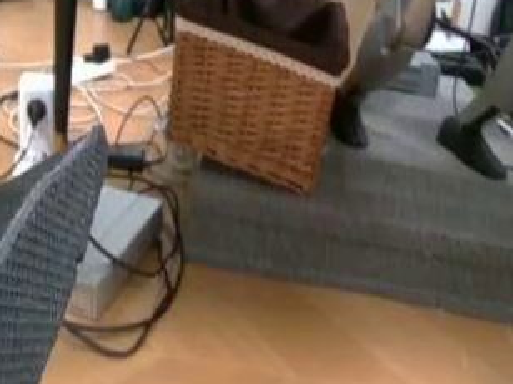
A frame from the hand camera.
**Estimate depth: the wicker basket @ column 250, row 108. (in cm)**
99.2 cm

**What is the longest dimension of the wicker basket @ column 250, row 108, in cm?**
28.9 cm

